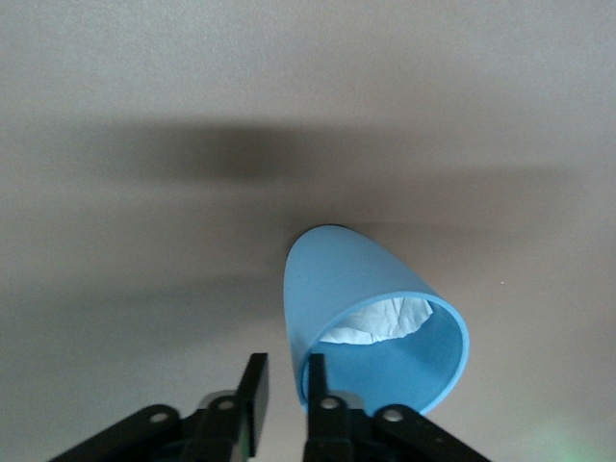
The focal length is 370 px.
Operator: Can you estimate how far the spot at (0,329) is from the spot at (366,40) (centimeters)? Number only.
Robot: 28
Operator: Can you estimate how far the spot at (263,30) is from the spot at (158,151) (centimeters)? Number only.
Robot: 9
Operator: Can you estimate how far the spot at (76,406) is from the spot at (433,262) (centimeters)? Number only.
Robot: 28
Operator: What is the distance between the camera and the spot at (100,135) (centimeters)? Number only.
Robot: 19
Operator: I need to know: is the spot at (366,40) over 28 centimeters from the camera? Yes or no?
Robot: No
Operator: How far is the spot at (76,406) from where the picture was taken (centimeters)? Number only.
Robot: 26
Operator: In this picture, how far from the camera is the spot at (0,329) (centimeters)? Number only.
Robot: 23
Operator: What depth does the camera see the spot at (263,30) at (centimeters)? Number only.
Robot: 19
